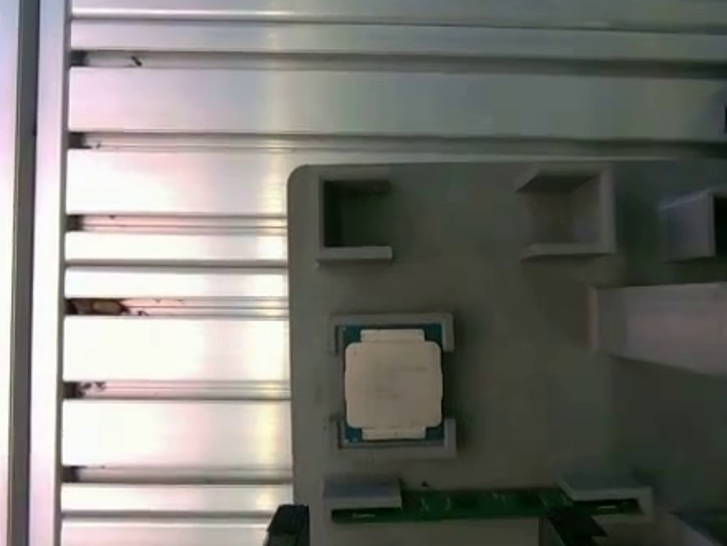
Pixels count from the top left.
> What's the distance from my viewpoint to the spot at (445, 381), in mm?
305 millimetres
> Not the pixel distance, the real one: how far is the spot at (445, 381) from the spot at (260, 416), in mm?
89 millimetres
> Estimate depth: the spot at (318, 5). Use mm.
319 millimetres
> Estimate how far from the lens the spot at (275, 270) is. Use mm.
314 millimetres
> what depth is the spot at (91, 389) at
Use mm.
316 millimetres
